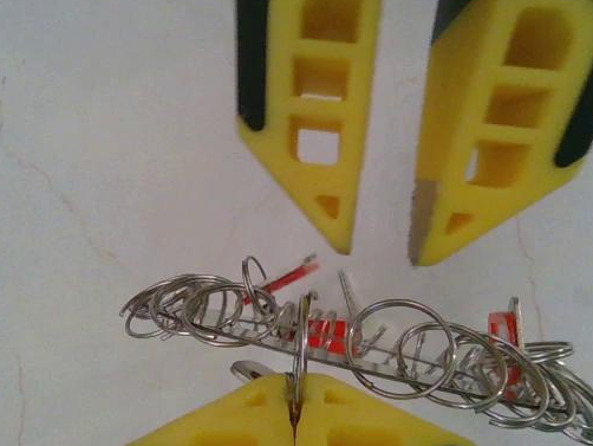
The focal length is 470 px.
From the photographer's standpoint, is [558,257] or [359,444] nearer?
[359,444]

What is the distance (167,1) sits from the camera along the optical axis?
0.354 m

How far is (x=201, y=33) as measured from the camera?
0.341 m

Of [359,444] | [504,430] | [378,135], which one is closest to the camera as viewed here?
[359,444]

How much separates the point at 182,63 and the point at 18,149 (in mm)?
156

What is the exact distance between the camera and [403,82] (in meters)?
0.294

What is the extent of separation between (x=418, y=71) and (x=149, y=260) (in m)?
0.218

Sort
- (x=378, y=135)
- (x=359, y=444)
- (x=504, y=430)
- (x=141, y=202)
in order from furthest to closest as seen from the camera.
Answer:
(x=141, y=202), (x=378, y=135), (x=504, y=430), (x=359, y=444)

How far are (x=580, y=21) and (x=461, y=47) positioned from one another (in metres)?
0.022

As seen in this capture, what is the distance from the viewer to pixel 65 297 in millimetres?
337

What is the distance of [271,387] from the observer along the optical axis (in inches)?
3.31

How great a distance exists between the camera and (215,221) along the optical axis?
0.314m

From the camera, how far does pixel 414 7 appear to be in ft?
0.983

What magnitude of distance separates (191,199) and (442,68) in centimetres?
23.8

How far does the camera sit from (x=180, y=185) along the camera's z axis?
1.068ft

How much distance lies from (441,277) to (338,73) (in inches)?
7.99

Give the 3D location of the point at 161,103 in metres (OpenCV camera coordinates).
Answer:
(-0.100, -0.088, 0.341)

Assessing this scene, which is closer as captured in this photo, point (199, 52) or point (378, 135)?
point (378, 135)

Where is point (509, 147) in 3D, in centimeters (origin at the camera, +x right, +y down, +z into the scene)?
(4.3, -1.5, 9.4)

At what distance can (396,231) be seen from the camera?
0.281 metres

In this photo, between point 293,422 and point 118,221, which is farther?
point 118,221

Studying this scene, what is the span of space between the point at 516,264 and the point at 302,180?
20.6cm

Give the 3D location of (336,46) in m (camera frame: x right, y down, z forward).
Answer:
(0.007, -0.032, 0.085)
